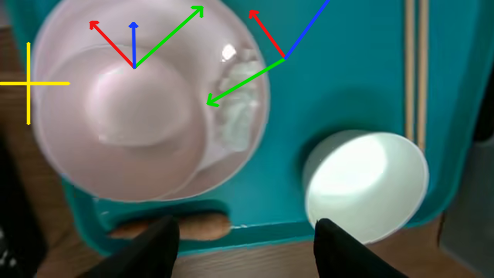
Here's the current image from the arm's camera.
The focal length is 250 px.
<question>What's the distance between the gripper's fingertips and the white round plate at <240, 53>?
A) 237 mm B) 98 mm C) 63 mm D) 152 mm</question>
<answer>D)</answer>
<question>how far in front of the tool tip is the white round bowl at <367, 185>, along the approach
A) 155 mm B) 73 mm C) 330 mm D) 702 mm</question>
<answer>A)</answer>
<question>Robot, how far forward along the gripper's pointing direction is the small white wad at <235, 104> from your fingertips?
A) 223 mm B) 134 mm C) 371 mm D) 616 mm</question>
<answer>B)</answer>
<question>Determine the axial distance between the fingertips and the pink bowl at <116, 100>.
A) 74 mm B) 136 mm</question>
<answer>B)</answer>
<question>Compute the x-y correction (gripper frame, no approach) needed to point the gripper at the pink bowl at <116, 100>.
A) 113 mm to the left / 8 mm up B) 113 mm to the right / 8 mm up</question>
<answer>A)</answer>
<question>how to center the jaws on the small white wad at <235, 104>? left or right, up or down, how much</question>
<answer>10 mm to the left / 5 mm up.</answer>
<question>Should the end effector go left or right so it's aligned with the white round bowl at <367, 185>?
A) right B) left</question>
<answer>A)</answer>
